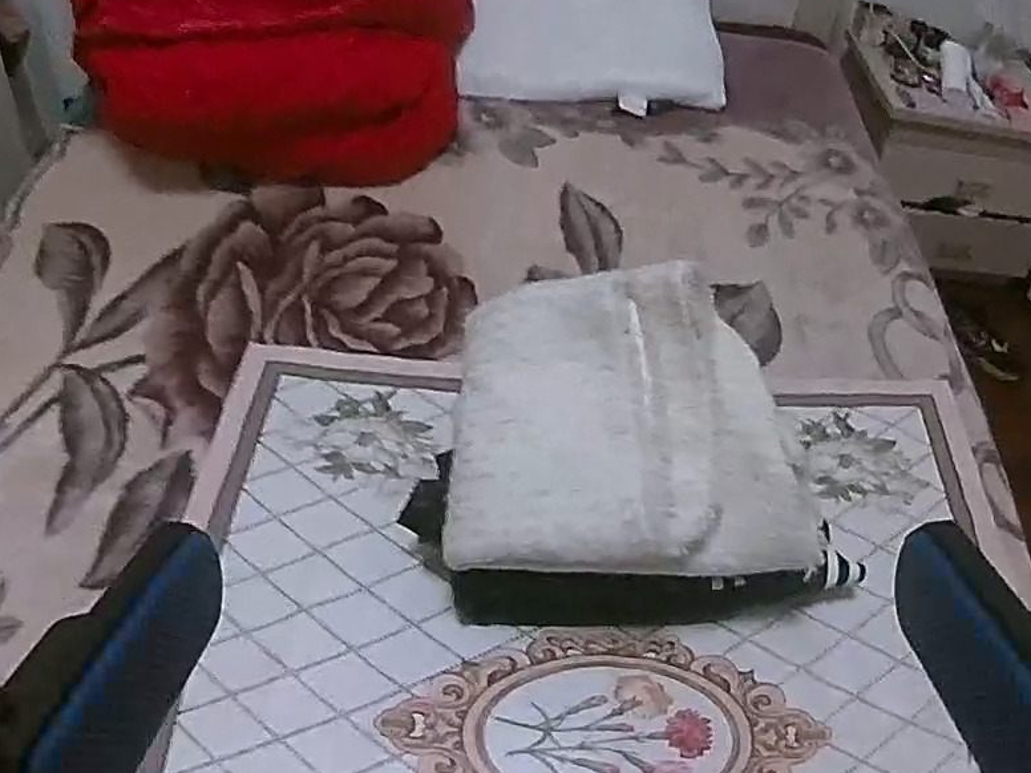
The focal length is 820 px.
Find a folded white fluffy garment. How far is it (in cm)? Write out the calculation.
Position in the image: (629, 424)
Opposite edges: (453, 414), (782, 420)
Apparent span = sqrt((782 - 453)**2 + (420 - 414)**2) = 329 px
Physical span ~ 28.8 cm
Distance = focal length * physical span / apparent span = 820 * 28.8 / 329 = 71.8 cm
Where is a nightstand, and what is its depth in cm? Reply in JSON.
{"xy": [963, 144], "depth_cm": 147.8}
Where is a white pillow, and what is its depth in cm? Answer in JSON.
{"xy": [589, 32], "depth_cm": 136.9}
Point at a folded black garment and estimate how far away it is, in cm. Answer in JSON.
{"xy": [629, 593], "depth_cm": 68.6}
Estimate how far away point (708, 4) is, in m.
1.43
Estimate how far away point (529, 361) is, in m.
0.71
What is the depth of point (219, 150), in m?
1.07
